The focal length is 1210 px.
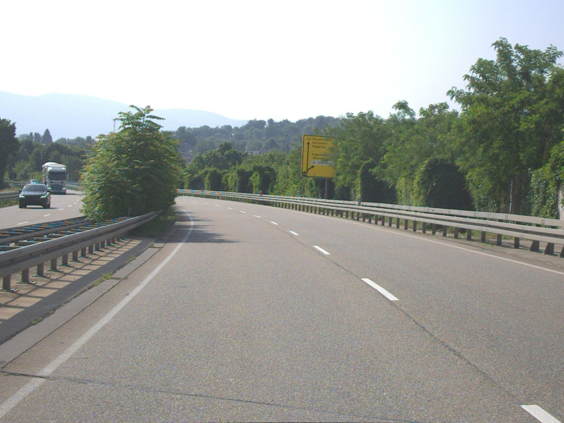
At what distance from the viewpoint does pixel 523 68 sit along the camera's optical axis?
45674 millimetres

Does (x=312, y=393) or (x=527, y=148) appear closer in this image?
(x=312, y=393)

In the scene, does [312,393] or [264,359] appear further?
[264,359]

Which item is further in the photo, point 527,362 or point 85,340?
point 85,340

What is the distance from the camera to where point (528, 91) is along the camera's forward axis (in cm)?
4460

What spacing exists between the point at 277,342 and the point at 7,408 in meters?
3.98

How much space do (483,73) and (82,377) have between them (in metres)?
38.9

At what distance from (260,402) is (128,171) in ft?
90.6

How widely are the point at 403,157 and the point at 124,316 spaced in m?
54.9

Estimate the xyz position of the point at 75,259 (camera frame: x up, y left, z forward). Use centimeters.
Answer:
(-85, 370, 2171)

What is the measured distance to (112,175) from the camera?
35875mm

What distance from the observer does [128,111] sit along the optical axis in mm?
38443

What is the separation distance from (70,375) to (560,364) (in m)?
4.23

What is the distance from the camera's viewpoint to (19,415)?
8.20 meters

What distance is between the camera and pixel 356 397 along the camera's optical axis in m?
8.92

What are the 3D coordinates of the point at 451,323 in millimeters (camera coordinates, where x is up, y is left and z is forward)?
(-1254, -1912, 13634)

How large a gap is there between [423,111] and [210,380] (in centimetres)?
6132

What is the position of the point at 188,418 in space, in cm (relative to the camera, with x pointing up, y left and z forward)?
(-137, 63, 806)

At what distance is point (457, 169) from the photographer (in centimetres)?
5658

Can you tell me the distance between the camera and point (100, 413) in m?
8.33

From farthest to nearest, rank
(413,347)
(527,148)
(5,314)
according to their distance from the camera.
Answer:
(527,148) → (5,314) → (413,347)

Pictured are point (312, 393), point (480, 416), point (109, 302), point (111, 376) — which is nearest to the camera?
point (480, 416)

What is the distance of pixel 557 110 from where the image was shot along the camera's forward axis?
140ft
